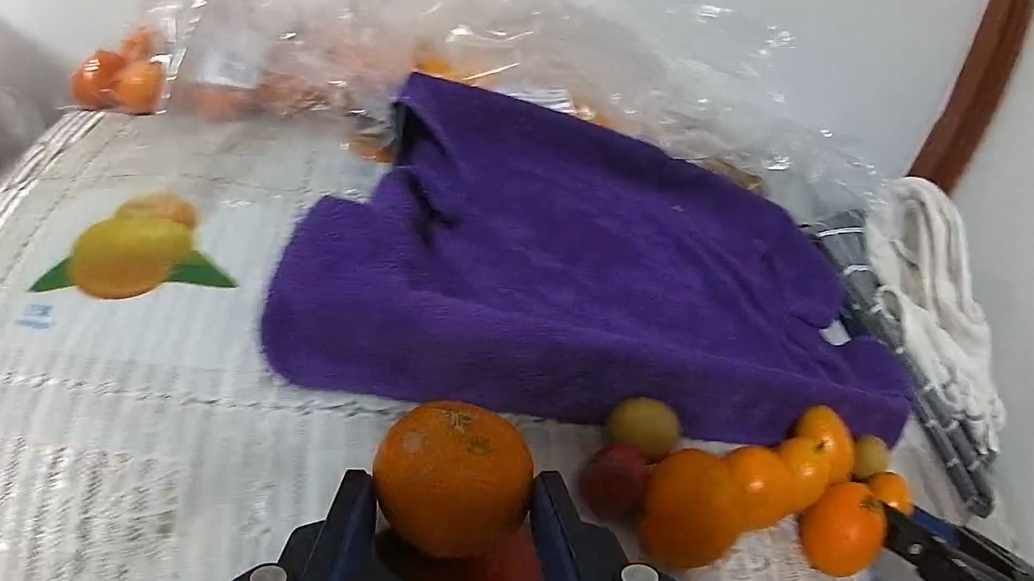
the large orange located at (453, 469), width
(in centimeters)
3.7
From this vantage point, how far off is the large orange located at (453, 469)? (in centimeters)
10.4
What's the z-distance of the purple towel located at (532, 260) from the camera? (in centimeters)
21.9
